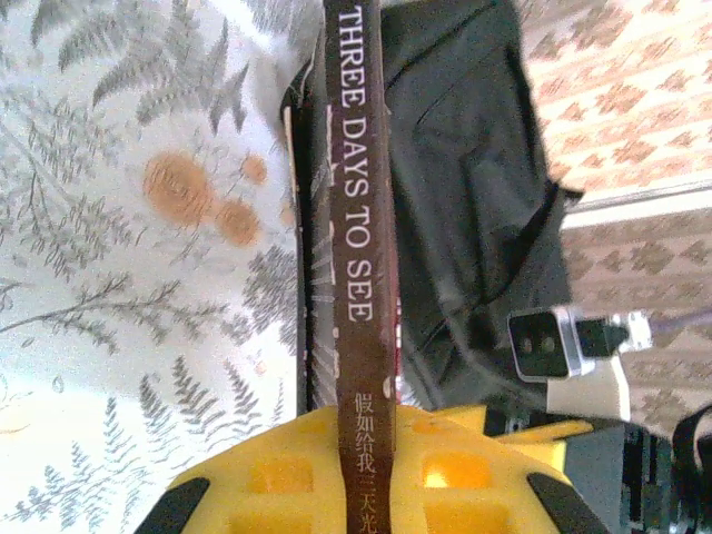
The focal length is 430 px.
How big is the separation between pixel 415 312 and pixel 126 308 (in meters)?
0.201

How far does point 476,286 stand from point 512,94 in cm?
18.8

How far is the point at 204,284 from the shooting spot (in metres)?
0.244

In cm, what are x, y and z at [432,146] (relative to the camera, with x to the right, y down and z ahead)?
(4.7, -7.8, 27.9)

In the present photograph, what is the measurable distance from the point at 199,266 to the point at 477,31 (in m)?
0.284

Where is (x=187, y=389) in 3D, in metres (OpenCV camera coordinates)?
(-0.092, 0.065, 0.230)

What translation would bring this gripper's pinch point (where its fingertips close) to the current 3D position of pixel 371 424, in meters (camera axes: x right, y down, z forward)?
(0.000, -0.010, -0.025)

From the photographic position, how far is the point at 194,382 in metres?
0.233

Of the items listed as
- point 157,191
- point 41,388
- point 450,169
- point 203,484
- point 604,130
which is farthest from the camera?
point 604,130

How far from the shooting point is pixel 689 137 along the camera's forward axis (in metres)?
0.706

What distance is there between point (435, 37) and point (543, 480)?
294 mm

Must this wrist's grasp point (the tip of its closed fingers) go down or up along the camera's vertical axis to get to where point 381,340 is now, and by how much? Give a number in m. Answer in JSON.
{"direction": "up", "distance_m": 0.023}

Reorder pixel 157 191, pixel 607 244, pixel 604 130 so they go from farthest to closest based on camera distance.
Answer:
pixel 607 244 > pixel 604 130 > pixel 157 191

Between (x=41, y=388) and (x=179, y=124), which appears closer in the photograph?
(x=41, y=388)

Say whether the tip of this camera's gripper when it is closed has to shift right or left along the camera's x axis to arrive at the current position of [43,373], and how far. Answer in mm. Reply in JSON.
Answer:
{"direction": "left", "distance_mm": 135}

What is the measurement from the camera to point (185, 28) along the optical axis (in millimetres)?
252

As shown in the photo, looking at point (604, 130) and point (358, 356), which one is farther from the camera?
point (604, 130)

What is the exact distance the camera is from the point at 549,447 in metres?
0.168

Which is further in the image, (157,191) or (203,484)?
(157,191)

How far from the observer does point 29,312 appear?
17.9 centimetres

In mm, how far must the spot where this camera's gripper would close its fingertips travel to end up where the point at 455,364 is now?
286

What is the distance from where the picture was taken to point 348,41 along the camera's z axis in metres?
0.070

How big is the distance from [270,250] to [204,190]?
58mm

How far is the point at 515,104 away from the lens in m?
0.379

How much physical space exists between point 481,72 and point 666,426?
0.687 metres

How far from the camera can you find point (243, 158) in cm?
27.5

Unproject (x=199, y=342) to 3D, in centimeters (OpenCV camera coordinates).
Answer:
(-8.8, 4.1, 23.8)
